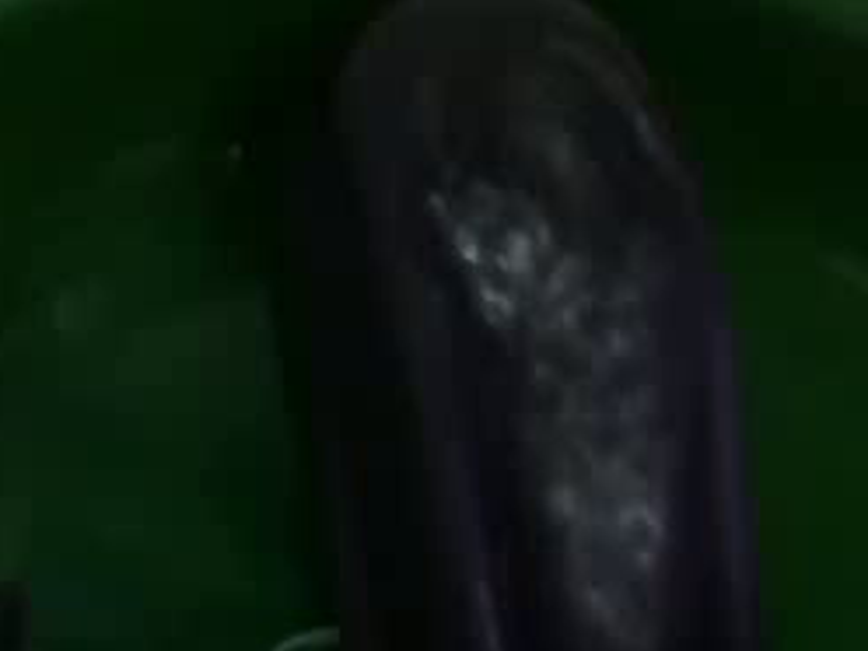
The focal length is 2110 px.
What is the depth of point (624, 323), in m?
0.19
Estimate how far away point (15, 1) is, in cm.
21.2
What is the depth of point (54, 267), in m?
0.23
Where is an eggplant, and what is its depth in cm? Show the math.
Position in the image: (565, 491)
Endpoints: (332, 492), (738, 443)
Size in pixels = √((738 − 332)² + (492 − 443)²) = 409 px
Physical size ≈ 3.9 cm
Distance = focal length × physical size / size in pixels = 2110 × 3.9 / 409 = 20.1 cm
